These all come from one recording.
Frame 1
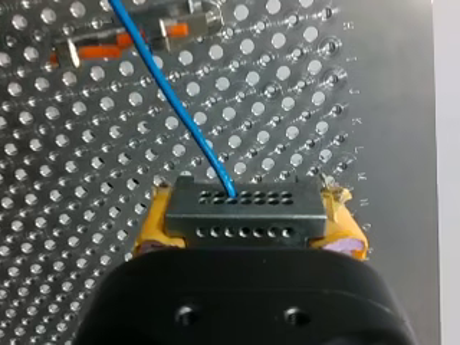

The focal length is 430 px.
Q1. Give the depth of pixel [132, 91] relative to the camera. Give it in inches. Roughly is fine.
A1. 11 in

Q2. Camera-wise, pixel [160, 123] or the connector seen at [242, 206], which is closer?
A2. The connector seen at [242, 206]

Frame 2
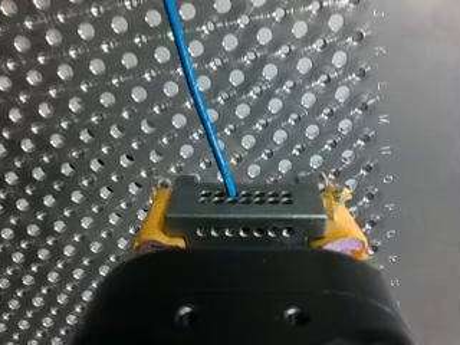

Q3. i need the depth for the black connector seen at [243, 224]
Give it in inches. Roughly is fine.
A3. 5 in

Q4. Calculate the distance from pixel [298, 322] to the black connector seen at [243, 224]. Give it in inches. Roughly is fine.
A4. 2 in

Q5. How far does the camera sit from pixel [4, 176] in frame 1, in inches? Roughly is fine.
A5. 13 in

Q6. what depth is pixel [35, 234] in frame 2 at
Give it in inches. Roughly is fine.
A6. 12 in

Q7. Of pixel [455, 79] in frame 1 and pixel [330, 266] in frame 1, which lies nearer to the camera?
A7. Pixel [330, 266] in frame 1

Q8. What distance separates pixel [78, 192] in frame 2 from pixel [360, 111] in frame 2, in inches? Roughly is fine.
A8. 8 in

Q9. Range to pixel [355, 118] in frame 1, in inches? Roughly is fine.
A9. 11 in

